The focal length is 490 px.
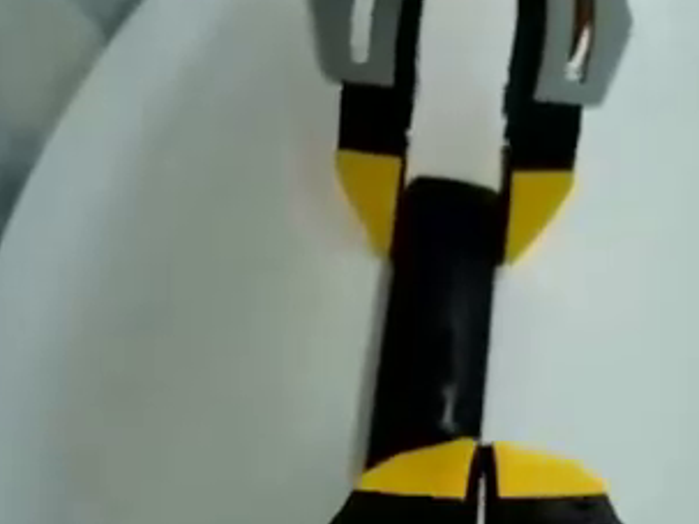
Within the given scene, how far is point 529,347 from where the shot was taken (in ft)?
0.57

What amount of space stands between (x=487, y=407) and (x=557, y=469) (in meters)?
0.09

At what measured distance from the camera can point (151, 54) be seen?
0.23 m

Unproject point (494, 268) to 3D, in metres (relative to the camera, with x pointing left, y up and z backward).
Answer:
(-0.054, -0.003, -0.177)

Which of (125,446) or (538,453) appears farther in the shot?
(125,446)

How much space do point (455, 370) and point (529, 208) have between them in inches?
2.35

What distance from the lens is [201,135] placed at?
214 mm

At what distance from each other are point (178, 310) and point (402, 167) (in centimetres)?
10.7

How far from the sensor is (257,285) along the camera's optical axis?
19.1cm

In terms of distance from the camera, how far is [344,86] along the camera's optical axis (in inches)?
5.39

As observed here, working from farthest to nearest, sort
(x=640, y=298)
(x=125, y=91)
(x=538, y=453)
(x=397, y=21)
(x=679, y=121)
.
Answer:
1. (x=125, y=91)
2. (x=679, y=121)
3. (x=640, y=298)
4. (x=397, y=21)
5. (x=538, y=453)

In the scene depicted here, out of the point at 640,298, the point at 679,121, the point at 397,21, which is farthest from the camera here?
the point at 679,121

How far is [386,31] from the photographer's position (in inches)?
4.85

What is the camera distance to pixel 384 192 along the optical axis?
158mm

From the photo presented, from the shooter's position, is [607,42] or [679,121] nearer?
[607,42]

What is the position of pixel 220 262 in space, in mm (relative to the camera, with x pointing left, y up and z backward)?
(53, -1, -195)

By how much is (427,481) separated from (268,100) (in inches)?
7.18

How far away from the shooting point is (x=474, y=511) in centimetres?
7.9

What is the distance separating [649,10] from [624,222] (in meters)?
0.15

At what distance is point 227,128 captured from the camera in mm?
214

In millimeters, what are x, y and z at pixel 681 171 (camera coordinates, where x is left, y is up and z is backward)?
(-155, 40, -189)

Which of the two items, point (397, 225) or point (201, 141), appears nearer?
point (397, 225)

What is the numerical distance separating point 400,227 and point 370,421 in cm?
7.1
